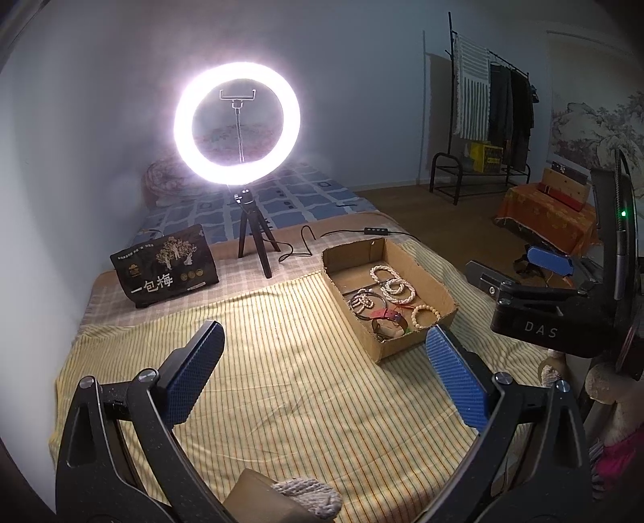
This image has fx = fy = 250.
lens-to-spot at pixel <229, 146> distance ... 108 cm.
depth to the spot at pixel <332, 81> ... 152 cm.
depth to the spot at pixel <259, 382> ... 34 cm.
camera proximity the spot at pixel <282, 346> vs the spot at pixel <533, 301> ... The spot at pixel <533, 301>.
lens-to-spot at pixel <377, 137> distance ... 189 cm.
